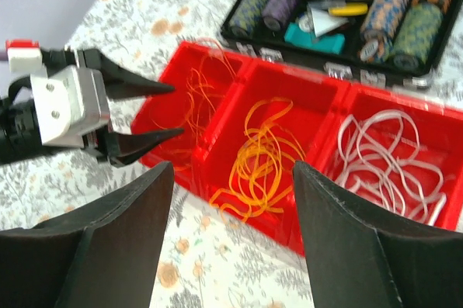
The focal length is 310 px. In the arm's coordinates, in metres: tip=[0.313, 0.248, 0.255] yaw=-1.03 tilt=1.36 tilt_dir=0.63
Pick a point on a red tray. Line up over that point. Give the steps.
Red tray: pixel (451, 133)
Where the gripper would land: (313, 234)
Error right in the image ~ 0.145 m
Error up in the image ~ 0.075 m
Image right, in the arm's axes = (cos(yaw), sin(yaw)) = (cos(-1.03), sin(-1.03)) = (0.515, -0.857)
Image up, in the arm's axes = (-sin(yaw), cos(yaw)) = (0.857, 0.515)
Move = error right * image right + error up * image up = 0.145 * (0.515, -0.857) + 0.075 * (0.857, 0.515) = (0.139, -0.086) m
Goal = tip + move = (0.313, 0.248) + (0.139, -0.086) = (0.452, 0.162) m
Distance to move = sqrt(0.139**2 + (-0.086)**2) = 0.163 m
Already lined up (within 0.02 m)? 0.163 >= 0.02, so no
